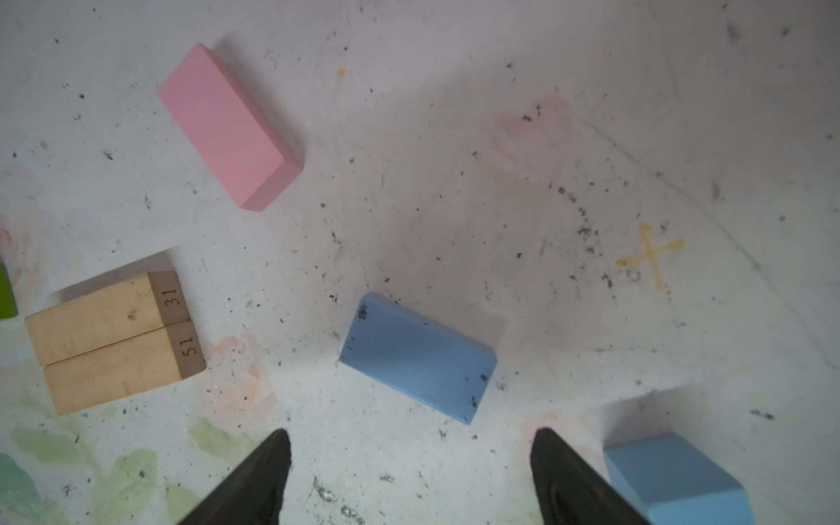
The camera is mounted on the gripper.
- Suppose the picture is spun 180°: on which side of the pink brick at (x=228, y=124) does the light blue brick at (x=418, y=356) land, right or left?
= left
- In top-left-origin pixel coordinates, would checking whether the y of the pink brick at (x=228, y=124) exceeds the y of the light blue brick at (x=418, y=356) return true?
= no
- Would pulling the light blue brick at (x=418, y=356) toward the pink brick at (x=228, y=124) mean dragging it to the left in the image?
= yes
